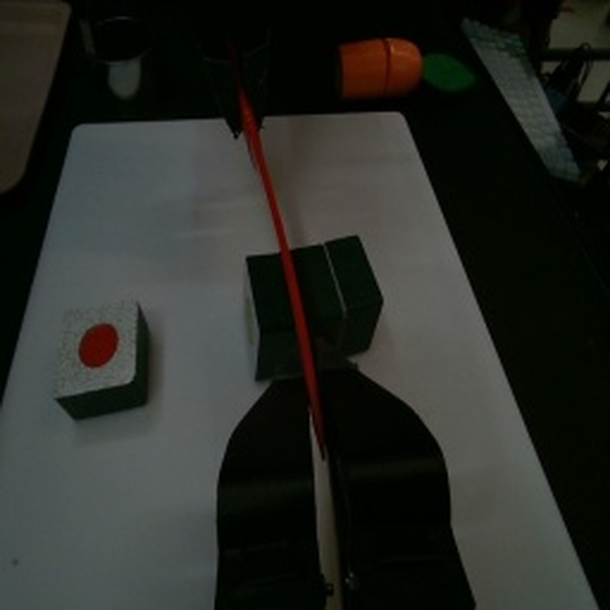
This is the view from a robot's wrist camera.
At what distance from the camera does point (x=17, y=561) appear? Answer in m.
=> 0.152 m
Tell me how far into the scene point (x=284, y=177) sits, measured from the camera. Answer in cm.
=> 27.0 cm
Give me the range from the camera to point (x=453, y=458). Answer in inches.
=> 7.2 in
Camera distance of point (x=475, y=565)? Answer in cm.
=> 16.0 cm
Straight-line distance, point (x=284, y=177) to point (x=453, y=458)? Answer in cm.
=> 17.9 cm
